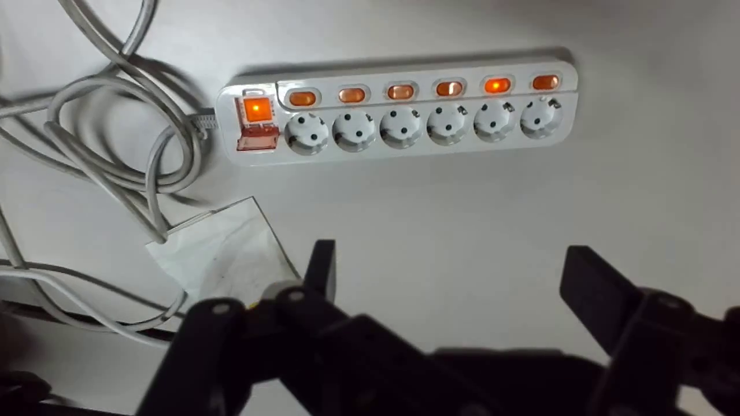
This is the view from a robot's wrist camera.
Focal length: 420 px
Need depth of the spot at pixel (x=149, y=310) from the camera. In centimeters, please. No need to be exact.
51 cm
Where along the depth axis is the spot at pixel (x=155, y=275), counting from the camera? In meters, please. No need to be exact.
0.48 m
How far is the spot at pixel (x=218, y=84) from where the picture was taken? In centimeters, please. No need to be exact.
39 cm
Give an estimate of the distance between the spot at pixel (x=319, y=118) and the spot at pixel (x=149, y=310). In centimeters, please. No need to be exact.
32 cm
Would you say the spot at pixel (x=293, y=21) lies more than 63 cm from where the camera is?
nope
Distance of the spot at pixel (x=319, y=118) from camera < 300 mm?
nope
